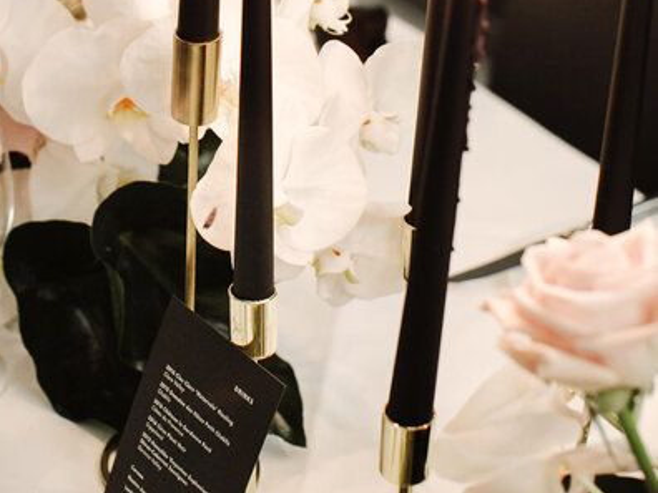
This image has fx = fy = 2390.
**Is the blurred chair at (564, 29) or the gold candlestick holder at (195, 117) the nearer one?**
the gold candlestick holder

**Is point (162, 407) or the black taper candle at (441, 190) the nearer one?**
the black taper candle at (441, 190)

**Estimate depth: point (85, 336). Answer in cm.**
136.7 centimeters

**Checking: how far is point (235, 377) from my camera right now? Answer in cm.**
120.8 centimeters

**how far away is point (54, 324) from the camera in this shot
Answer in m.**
1.368 meters

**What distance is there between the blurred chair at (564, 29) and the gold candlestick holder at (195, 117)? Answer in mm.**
929 millimeters

